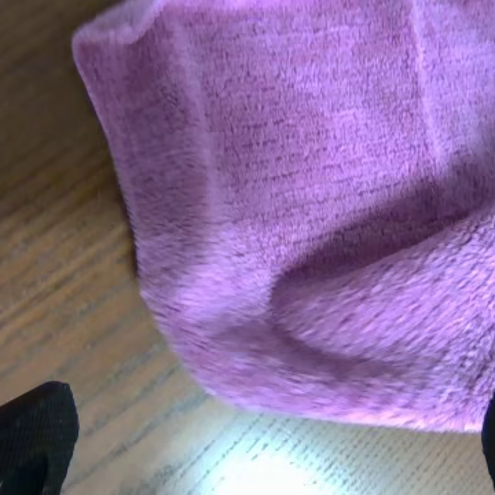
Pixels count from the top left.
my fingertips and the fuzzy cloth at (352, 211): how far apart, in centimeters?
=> roughly 12.5 cm
